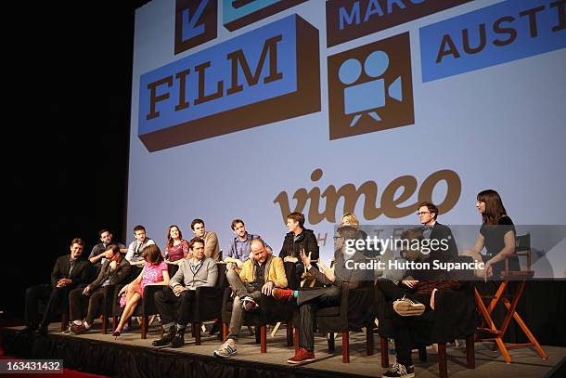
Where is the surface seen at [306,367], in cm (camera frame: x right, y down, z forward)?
(15, 112, 299)

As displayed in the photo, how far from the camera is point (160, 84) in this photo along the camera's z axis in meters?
6.89

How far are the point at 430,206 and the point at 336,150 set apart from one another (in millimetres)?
1727

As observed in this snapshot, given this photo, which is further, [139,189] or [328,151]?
[139,189]

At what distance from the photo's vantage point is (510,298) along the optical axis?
3.50 meters

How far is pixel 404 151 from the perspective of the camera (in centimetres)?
445

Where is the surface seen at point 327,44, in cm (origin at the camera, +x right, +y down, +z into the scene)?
(47, -155, 509)

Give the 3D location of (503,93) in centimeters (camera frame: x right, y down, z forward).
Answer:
(183, -79, 396)

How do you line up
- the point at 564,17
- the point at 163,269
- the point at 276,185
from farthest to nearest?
the point at 276,185
the point at 163,269
the point at 564,17

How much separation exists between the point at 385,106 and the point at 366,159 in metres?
0.54

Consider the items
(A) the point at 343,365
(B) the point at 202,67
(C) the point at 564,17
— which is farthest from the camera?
(B) the point at 202,67

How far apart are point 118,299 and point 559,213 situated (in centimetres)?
388

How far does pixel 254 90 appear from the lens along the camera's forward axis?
226 inches

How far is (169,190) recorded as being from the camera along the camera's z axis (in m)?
6.52

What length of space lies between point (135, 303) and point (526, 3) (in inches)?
169

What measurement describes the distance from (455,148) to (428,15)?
4.27ft

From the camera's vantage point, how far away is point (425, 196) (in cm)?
425

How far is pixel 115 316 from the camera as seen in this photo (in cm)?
452

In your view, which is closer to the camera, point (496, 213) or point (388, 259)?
point (496, 213)

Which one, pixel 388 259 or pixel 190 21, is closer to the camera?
pixel 388 259

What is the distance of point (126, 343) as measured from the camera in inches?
159

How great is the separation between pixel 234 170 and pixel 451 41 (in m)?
2.83

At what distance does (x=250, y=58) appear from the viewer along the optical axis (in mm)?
5795
